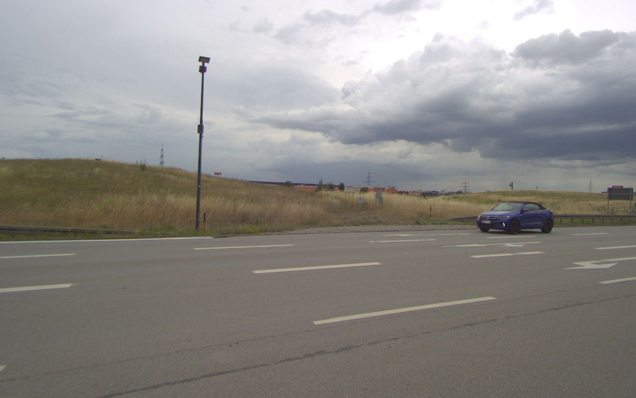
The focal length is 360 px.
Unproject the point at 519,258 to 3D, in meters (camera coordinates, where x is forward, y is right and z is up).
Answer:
(9.12, 5.06, -1.44)

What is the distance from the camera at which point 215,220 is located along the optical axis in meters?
17.9

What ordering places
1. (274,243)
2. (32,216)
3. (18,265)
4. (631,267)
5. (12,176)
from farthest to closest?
(12,176) > (32,216) > (274,243) > (631,267) > (18,265)

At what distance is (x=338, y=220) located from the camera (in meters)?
19.9

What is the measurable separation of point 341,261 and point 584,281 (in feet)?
15.3

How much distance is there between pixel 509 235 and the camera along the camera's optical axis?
15.3 meters

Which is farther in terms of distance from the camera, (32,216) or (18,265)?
(32,216)

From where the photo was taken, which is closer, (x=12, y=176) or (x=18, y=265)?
(x=18, y=265)

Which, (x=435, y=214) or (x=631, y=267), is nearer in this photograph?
(x=631, y=267)

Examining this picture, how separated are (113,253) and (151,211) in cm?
993

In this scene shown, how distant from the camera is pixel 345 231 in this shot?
15.2m

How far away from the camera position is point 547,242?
12584 mm

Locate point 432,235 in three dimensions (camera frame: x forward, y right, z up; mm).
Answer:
(14462, 4579, -1393)

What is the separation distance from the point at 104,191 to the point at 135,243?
1244 centimetres

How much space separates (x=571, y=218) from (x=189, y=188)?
92.9 ft

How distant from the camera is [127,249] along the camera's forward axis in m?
9.33

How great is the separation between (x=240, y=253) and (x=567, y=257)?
848 cm

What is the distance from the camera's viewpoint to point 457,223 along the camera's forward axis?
20773 mm

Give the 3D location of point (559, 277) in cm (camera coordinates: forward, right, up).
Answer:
(703, 465, -145)

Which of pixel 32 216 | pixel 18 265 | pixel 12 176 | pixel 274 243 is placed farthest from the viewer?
pixel 12 176

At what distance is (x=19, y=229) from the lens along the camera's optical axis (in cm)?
1197

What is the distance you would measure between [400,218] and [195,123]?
13.5 m

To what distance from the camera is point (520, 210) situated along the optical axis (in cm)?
1784
